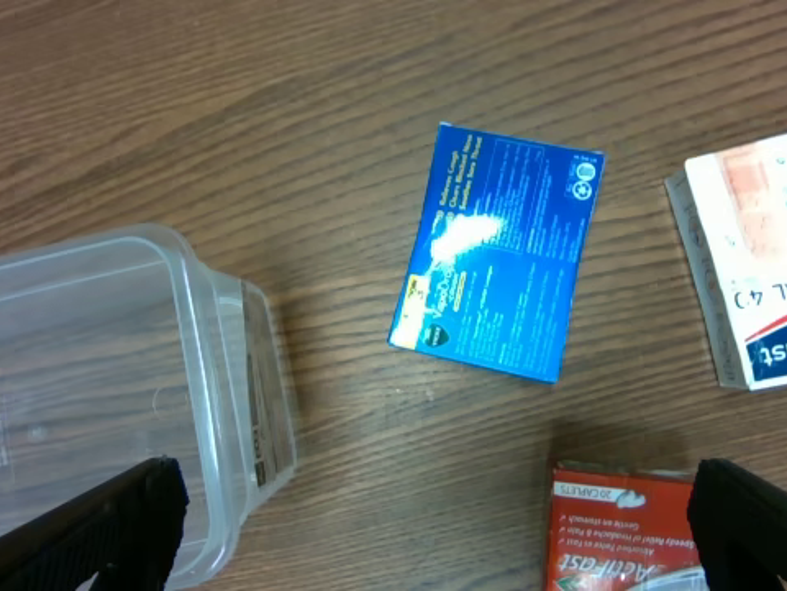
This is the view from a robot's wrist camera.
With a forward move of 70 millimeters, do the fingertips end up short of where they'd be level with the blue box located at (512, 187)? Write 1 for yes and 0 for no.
1

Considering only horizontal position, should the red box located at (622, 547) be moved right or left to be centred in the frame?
Left

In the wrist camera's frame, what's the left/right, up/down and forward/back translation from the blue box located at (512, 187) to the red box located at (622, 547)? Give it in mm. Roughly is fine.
44 millimeters to the right, 161 millimeters down and 25 millimeters back

